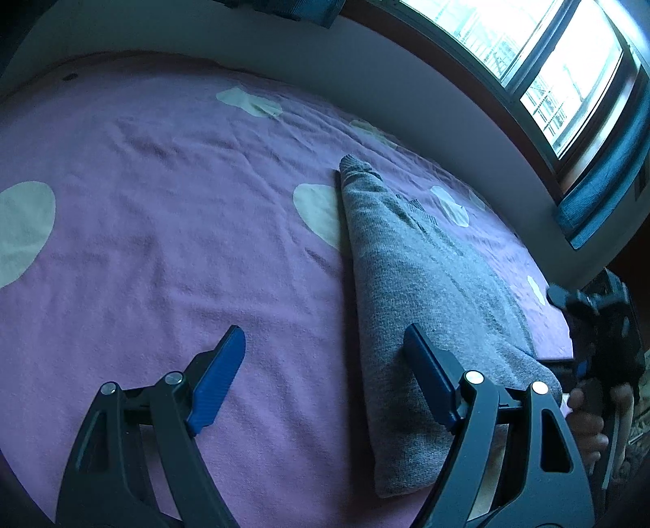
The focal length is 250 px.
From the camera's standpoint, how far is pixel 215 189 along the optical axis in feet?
0.547

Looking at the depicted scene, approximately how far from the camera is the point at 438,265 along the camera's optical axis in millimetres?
175

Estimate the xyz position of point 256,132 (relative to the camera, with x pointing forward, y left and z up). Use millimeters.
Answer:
(247, 77, 147)

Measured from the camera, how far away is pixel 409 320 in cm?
12.5

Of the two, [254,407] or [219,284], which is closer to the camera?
[254,407]

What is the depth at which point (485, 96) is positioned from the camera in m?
0.480

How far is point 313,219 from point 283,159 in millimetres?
87

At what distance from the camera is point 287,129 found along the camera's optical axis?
0.288 meters

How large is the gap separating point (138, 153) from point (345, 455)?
0.252m

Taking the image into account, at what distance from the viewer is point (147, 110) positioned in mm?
188

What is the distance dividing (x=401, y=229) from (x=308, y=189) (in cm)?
9.1

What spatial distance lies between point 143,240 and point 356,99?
0.571 meters

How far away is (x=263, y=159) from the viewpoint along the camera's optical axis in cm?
22.0

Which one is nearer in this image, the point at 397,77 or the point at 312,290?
the point at 312,290

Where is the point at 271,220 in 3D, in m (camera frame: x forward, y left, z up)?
(0.173, 0.037, 0.030)

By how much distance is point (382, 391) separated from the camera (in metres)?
0.104

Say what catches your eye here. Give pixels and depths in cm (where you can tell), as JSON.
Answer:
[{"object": "purple spotted blanket", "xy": [163, 244], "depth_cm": 11.9}, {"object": "window", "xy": [549, 61]}, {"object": "grey sweater", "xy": [427, 293], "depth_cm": 14.0}]

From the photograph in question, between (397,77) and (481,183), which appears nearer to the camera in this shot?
(397,77)
